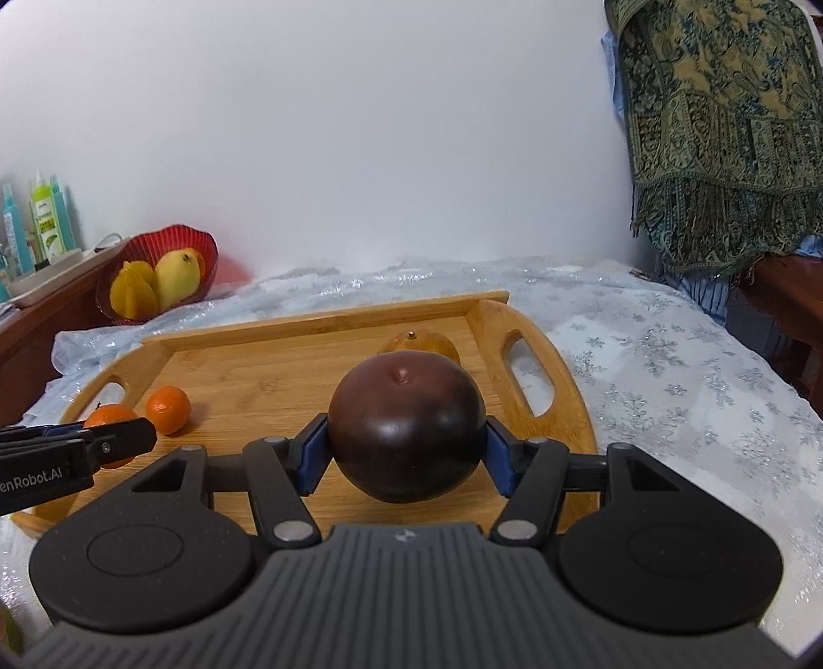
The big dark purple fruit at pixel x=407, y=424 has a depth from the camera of 11.2 cm.
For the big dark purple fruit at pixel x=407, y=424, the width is 5.3 cm.
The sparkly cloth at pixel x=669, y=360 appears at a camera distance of 27.2 cm.
